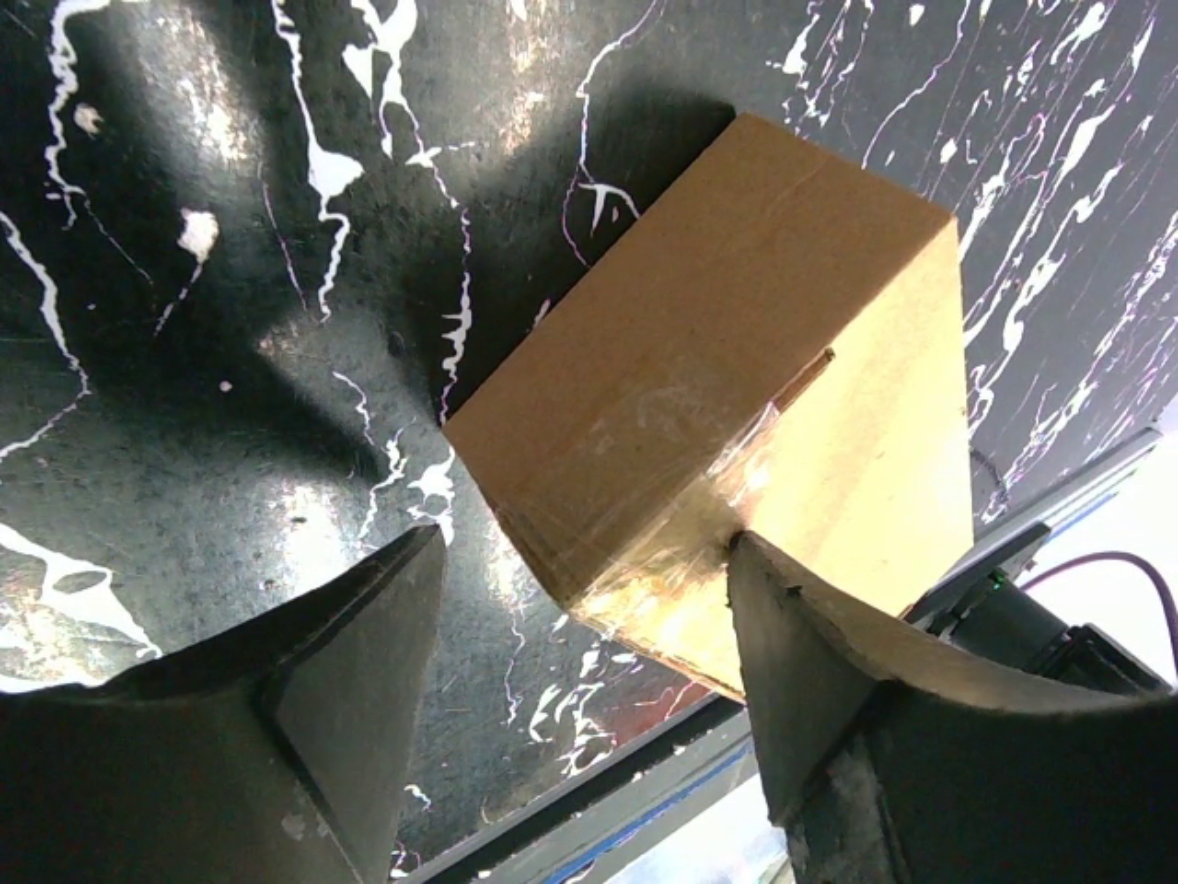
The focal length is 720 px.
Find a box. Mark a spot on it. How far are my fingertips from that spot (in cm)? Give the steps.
Where the fingertips would meet: pixel (582, 542), depth ≈ 14.9 cm
Box: pixel (755, 363), depth ≈ 12.2 cm
Forward = object depth - fingertip depth = 12.2 - 14.9 = -2.7 cm
Right of the fingertips ≈ 3.0 cm
Down from the fingertips ≈ -3.4 cm
Total distance = √(forward² + right² + down²) = √((-2.7)² + 3.0² + (-3.4)²) = 5.3 cm
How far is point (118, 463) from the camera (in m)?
0.114
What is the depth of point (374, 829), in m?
0.104
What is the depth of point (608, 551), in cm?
12.0
